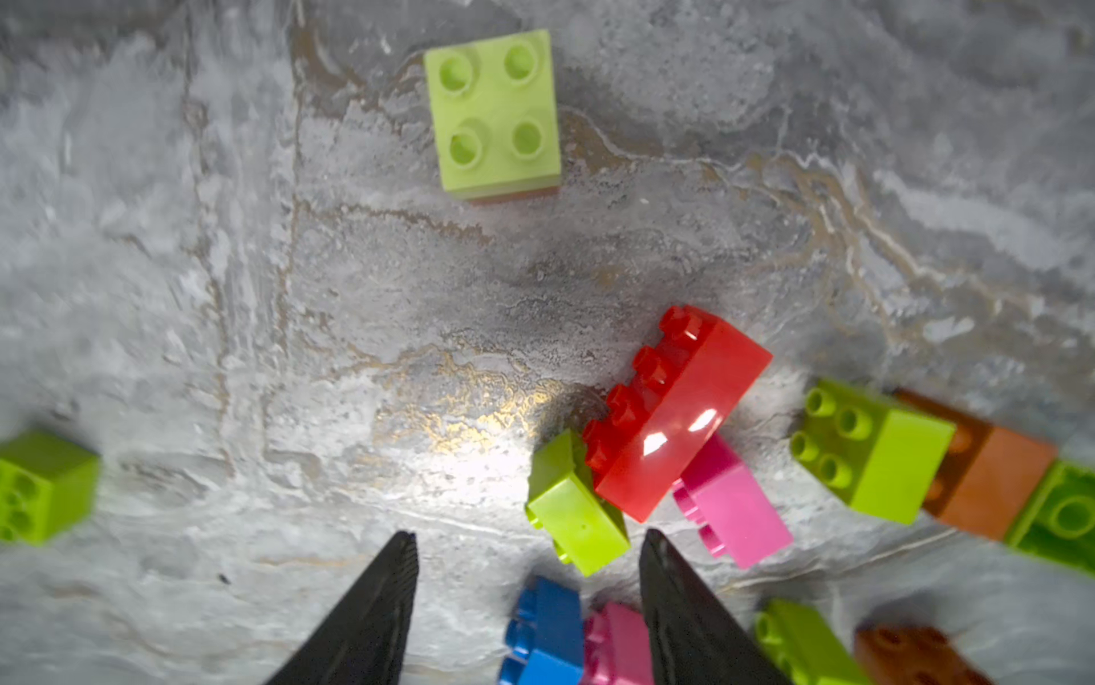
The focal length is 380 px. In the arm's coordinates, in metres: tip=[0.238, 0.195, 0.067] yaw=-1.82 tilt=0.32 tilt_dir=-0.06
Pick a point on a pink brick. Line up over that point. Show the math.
Pink brick: at (735, 511)
Going straight down, the gripper lands at: (539, 484)
Gap right in the picture: about 0.062 m
Gap up in the picture: about -0.005 m
Picture right, in the arm's axes = (cos(yaw), sin(yaw)) = (cos(-1.82), sin(-1.82)) = (-0.247, -0.969)
Picture up, in the arm's axes = (-sin(yaw), cos(yaw)) = (0.969, -0.247)
Move = gap right * picture right + gap up * picture up = 0.062 * (-0.247, -0.969) + (-0.005) * (0.969, -0.247) = (-0.020, -0.059) m
New position = tip + move = (0.238, 0.195) + (-0.020, -0.059) = (0.218, 0.136) m
Length of the move = sqrt((-0.020)^2 + (-0.059)^2) = 0.062 m
Lined up to begin with (within 0.02 m)? 0.062 >= 0.02, so no
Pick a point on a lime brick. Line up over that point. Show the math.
Lime brick: at (577, 511)
Going straight down, the gripper lands at: (539, 484)
Gap right in the picture: about 0.012 m
Gap up in the picture: about -0.006 m
Picture right, in the arm's axes = (cos(yaw), sin(yaw)) = (cos(-1.82), sin(-1.82)) = (-0.247, -0.969)
Picture up, in the arm's axes = (-sin(yaw), cos(yaw)) = (0.969, -0.247)
Move = gap right * picture right + gap up * picture up = 0.012 * (-0.247, -0.969) + (-0.006) * (0.969, -0.247) = (-0.009, -0.010) m
New position = tip + move = (0.238, 0.195) + (-0.009, -0.010) = (0.229, 0.185) m
Length of the move = sqrt((-0.009)^2 + (-0.010)^2) = 0.013 m
Lined up to begin with (within 0.02 m)? 0.013 < 0.02, so yes
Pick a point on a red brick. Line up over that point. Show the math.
Red brick: at (670, 427)
Going straight down, the gripper lands at: (539, 484)
Gap right in the picture: about 0.040 m
Gap up in the picture: about 0.022 m
Picture right, in the arm's axes = (cos(yaw), sin(yaw)) = (cos(-1.82), sin(-1.82)) = (-0.247, -0.969)
Picture up, in the arm's axes = (-sin(yaw), cos(yaw)) = (0.969, -0.247)
Move = gap right * picture right + gap up * picture up = 0.040 * (-0.247, -0.969) + 0.022 * (0.969, -0.247) = (0.011, -0.044) m
New position = tip + move = (0.238, 0.195) + (0.011, -0.044) = (0.249, 0.151) m
Length of the move = sqrt(0.011^2 + (-0.044)^2) = 0.045 m
Lined up to begin with (within 0.02 m)? 0.045 >= 0.02, so no
